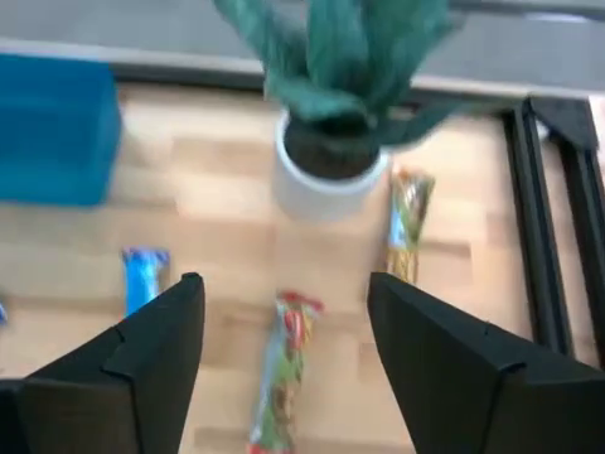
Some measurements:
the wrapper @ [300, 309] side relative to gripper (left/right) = right
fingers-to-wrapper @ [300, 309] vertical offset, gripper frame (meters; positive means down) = +0.13
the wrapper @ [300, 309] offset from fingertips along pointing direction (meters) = 0.19
